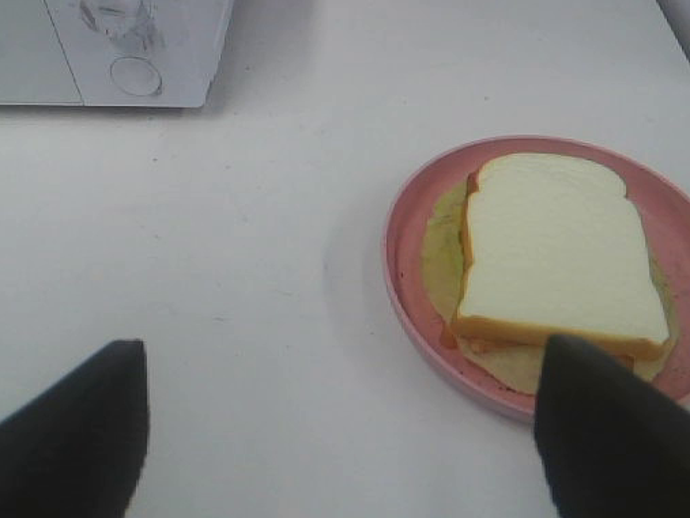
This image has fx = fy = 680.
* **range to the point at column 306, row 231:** 17.6 inches
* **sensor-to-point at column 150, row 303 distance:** 16.2 inches
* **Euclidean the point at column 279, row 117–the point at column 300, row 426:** 10.0 inches
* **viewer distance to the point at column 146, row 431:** 4.8 inches
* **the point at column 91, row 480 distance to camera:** 3.8 inches
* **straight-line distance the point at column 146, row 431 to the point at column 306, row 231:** 13.0 inches
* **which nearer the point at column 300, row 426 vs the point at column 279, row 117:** the point at column 300, row 426
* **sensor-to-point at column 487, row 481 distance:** 13.5 inches
